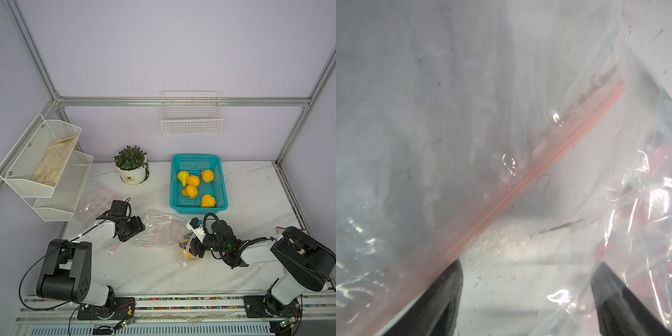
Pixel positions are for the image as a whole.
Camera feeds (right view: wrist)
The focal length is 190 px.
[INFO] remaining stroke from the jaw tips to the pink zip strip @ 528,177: 2.4 centimeters
